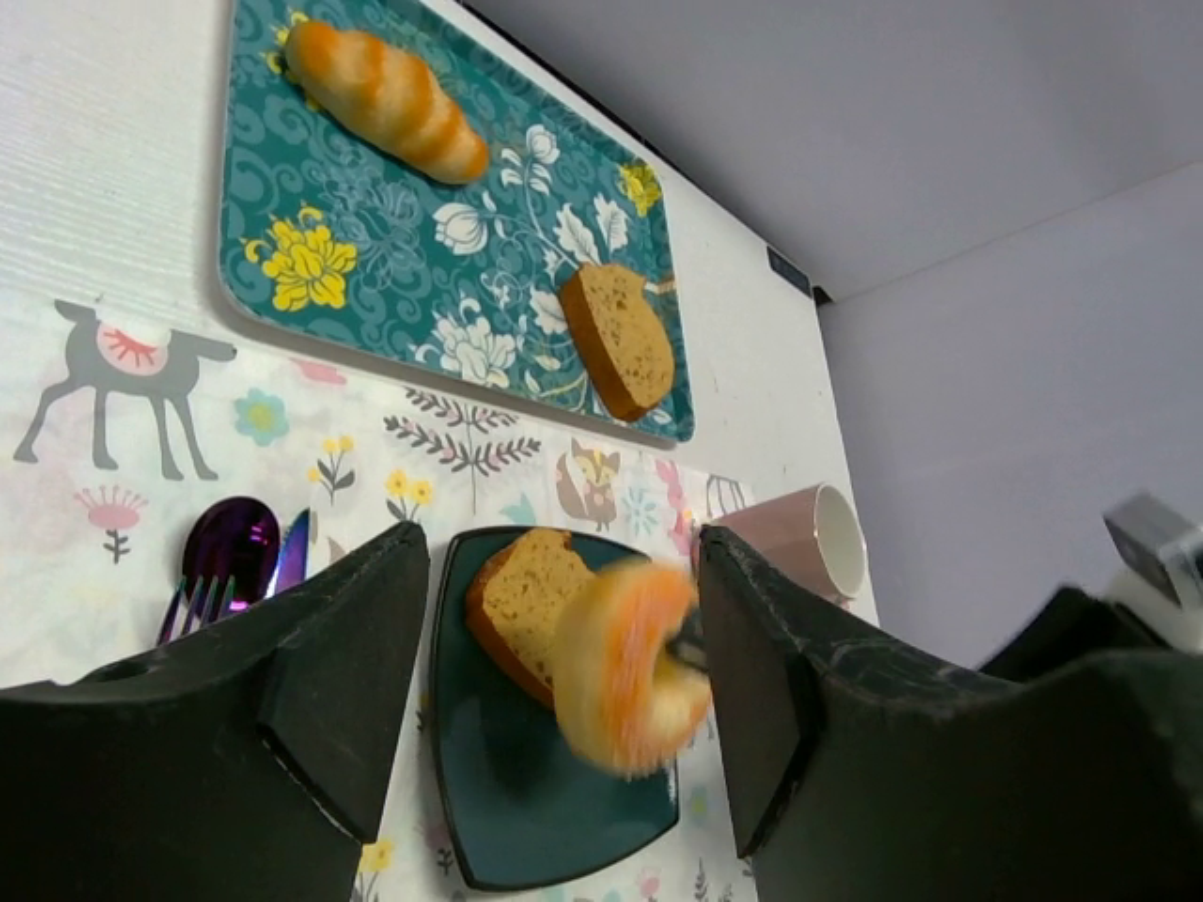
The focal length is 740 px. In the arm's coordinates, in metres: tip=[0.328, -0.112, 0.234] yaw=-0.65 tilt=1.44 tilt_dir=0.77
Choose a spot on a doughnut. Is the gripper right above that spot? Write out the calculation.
Doughnut: at (632, 703)
Spot straight below the gripper: (146, 678)
Offset right in the image ≈ 0.139 m
Offset up in the image ≈ -0.004 m
Image right, in the arm's axes = (cos(yaw), sin(yaw)) = (cos(-0.65), sin(-0.65)) = (0.796, -0.605)
Image up, in the arm's axes = (-sin(yaw), cos(yaw)) = (0.605, 0.796)
Move = offset right * image right + offset up * image up = 0.139 * (0.796, -0.605) + (-0.004) * (0.605, 0.796) = (0.108, -0.087) m
Target = tip + move = (0.328, -0.112) + (0.108, -0.087) = (0.436, -0.199) m
Distance to move = sqrt(0.108^2 + (-0.087)^2) = 0.139 m
Lined up (within 0.02 m)? 0.139 >= 0.02, so no
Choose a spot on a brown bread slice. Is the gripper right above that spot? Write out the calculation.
Brown bread slice: at (621, 337)
Spot straight below the gripper: (146, 678)
Offset right in the image ≈ 0.234 m
Offset up in the image ≈ 0.271 m
Image right, in the arm's axes = (cos(yaw), sin(yaw)) = (cos(-0.65), sin(-0.65)) = (0.796, -0.605)
Image up, in the arm's axes = (-sin(yaw), cos(yaw)) = (0.605, 0.796)
Move = offset right * image right + offset up * image up = 0.234 * (0.796, -0.605) + 0.271 * (0.605, 0.796) = (0.350, 0.074) m
Target = tip + move = (0.328, -0.112) + (0.350, 0.074) = (0.678, -0.038) m
Distance to move = sqrt(0.350^2 + 0.074^2) = 0.358 m
Lined up (within 0.02 m)? 0.358 >= 0.02, so no
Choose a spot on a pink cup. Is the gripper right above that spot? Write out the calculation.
Pink cup: at (803, 530)
Spot straight below the gripper: (146, 678)
Offset right in the image ≈ 0.342 m
Offset up in the image ≈ 0.135 m
Image right, in the arm's axes = (cos(yaw), sin(yaw)) = (cos(-0.65), sin(-0.65)) = (0.796, -0.605)
Image up, in the arm's axes = (-sin(yaw), cos(yaw)) = (0.605, 0.796)
Move = offset right * image right + offset up * image up = 0.342 * (0.796, -0.605) + 0.135 * (0.605, 0.796) = (0.354, -0.099) m
Target = tip + move = (0.328, -0.112) + (0.354, -0.099) = (0.682, -0.211) m
Distance to move = sqrt(0.354^2 + (-0.099)^2) = 0.368 m
Lined up (within 0.02 m)? 0.368 >= 0.02, so no
